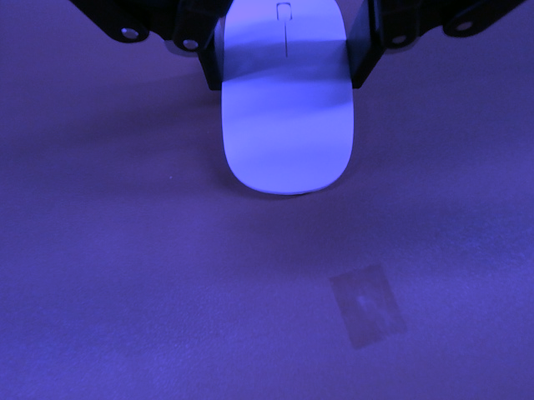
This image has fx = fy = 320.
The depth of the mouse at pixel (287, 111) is 14.3 cm.
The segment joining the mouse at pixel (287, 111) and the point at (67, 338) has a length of 13.4 cm.
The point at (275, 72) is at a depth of 14.6 cm.
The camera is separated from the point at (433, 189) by 14.8 cm.
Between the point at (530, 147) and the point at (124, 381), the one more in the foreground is the point at (124, 381).
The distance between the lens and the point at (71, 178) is 15.2 cm.
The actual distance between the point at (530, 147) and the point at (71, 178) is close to 21.8 cm.
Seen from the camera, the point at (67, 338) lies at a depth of 13.3 cm.
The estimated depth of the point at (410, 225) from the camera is 14.3 cm.
